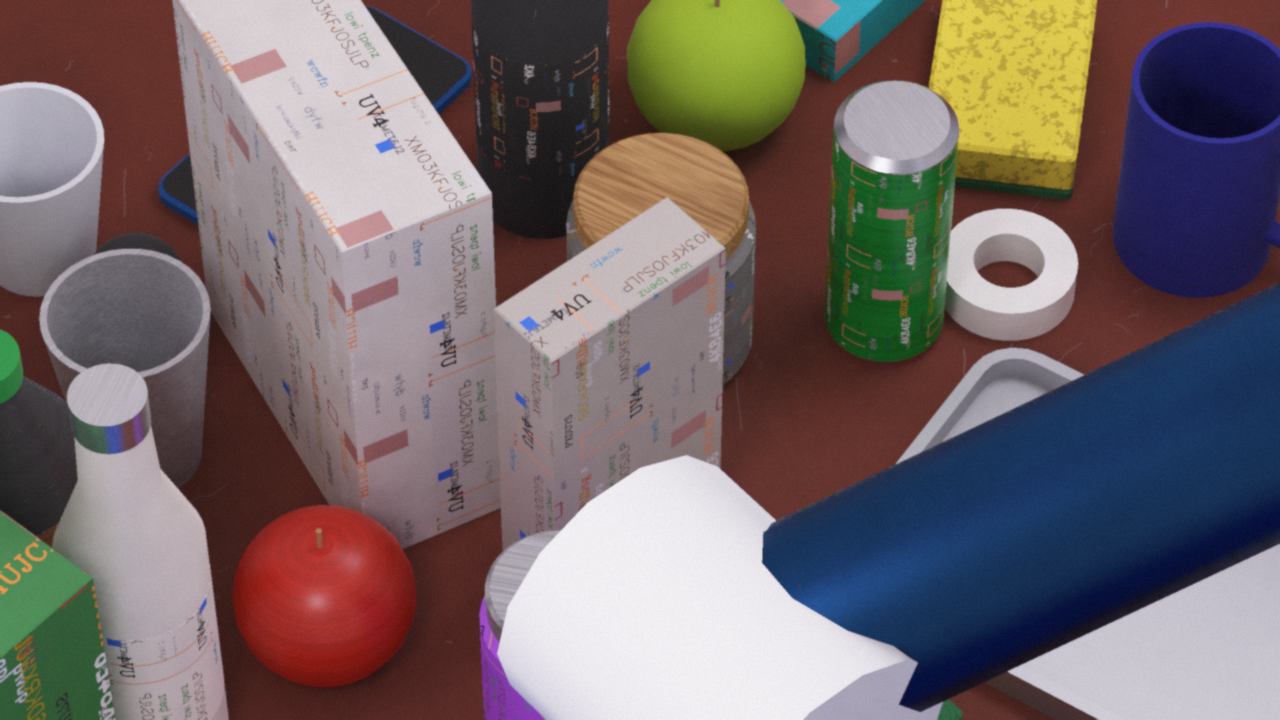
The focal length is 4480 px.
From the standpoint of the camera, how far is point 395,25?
2.100 meters

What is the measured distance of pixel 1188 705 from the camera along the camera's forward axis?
1863 millimetres

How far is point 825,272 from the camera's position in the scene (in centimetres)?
201.5

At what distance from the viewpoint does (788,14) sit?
2.034 meters

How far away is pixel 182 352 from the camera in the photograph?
1863 mm

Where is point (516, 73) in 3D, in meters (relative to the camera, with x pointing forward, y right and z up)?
(1.944, -0.054, 0.124)

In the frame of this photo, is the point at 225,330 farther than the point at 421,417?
Yes

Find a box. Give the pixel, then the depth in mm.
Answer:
(609, 368), 1790 mm

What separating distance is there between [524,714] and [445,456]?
0.490ft

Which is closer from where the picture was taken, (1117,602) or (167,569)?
(1117,602)

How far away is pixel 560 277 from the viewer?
5.851ft

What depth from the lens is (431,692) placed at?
1870mm

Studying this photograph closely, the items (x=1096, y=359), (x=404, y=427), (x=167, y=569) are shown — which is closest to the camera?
(x=167, y=569)

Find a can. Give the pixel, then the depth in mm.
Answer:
(890, 220), 1903 mm

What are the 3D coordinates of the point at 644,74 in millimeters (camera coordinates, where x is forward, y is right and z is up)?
(2022, 2, 129)

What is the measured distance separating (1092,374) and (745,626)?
143 millimetres

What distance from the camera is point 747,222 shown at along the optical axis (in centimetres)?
191.8

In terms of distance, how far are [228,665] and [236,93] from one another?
0.808 ft

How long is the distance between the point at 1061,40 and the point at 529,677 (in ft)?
2.230
